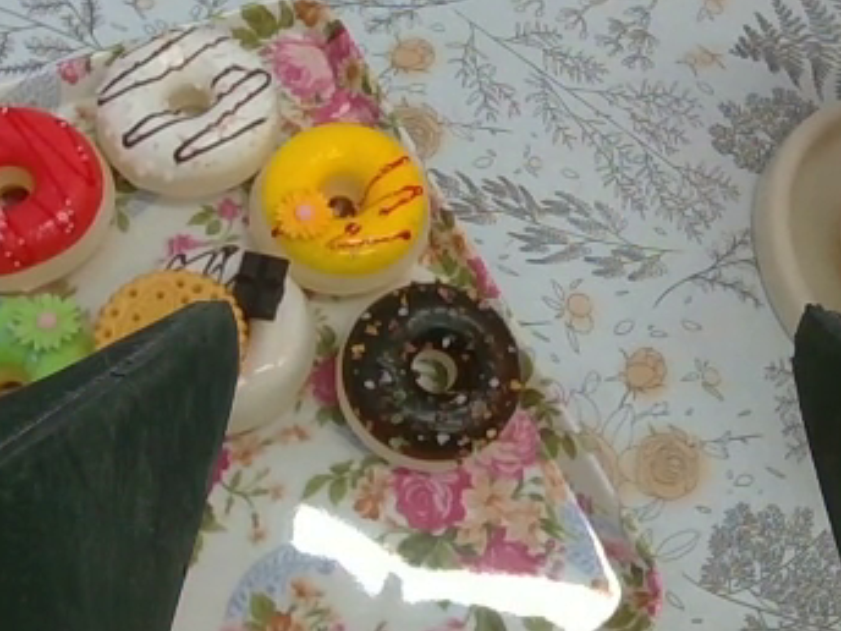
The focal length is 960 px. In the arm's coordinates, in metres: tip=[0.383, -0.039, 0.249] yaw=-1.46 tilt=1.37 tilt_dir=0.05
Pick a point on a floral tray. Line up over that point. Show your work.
Floral tray: at (385, 619)
Spot straight below the gripper: (350, 544)
Error right in the picture ~ 0.014 m
Error up in the picture ~ -0.025 m
Picture right, in the arm's axes = (cos(yaw), sin(yaw)) = (cos(-1.46), sin(-1.46)) = (0.111, -0.994)
Picture up, in the arm's axes = (-sin(yaw), cos(yaw)) = (0.994, 0.111)
Move = error right * picture right + error up * picture up = 0.014 * (0.111, -0.994) + (-0.025) * (0.994, 0.111) = (-0.023, -0.017) m
Goal = tip + move = (0.383, -0.039) + (-0.023, -0.017) = (0.360, -0.056) m
Length of the move = sqrt((-0.023)**2 + (-0.017)**2) = 0.029 m
Already lined up (within 0.02 m)? 0.029 >= 0.02, so no
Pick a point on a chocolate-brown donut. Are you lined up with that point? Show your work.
Chocolate-brown donut: at (416, 426)
Spot straight below the gripper: (350, 544)
Error right in the picture ~ 0.017 m
Error up in the picture ~ 0.036 m
Picture right, in the arm's axes = (cos(yaw), sin(yaw)) = (cos(-1.46), sin(-1.46)) = (0.111, -0.994)
Picture up, in the arm's axes = (-sin(yaw), cos(yaw)) = (0.994, 0.111)
Move = error right * picture right + error up * picture up = 0.017 * (0.111, -0.994) + 0.036 * (0.994, 0.111) = (0.038, -0.013) m
Goal = tip + move = (0.383, -0.039) + (0.038, -0.013) = (0.421, -0.052) m
Length of the move = sqrt(0.038**2 + (-0.013)**2) = 0.040 m
Lined up (within 0.02 m)? 0.040 >= 0.02, so no
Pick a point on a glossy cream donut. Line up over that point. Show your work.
Glossy cream donut: at (189, 101)
Spot straight below the gripper: (350, 544)
Error right in the picture ~ -0.078 m
Error up in the picture ~ 0.152 m
Picture right, in the arm's axes = (cos(yaw), sin(yaw)) = (cos(-1.46), sin(-1.46)) = (0.111, -0.994)
Picture up, in the arm's axes = (-sin(yaw), cos(yaw)) = (0.994, 0.111)
Move = error right * picture right + error up * picture up = -0.078 * (0.111, -0.994) + 0.152 * (0.994, 0.111) = (0.142, 0.094) m
Goal = tip + move = (0.383, -0.039) + (0.142, 0.094) = (0.525, 0.055) m
Length of the move = sqrt(0.142**2 + 0.094**2) = 0.170 m
Already lined up (within 0.02 m)? 0.170 >= 0.02, so no
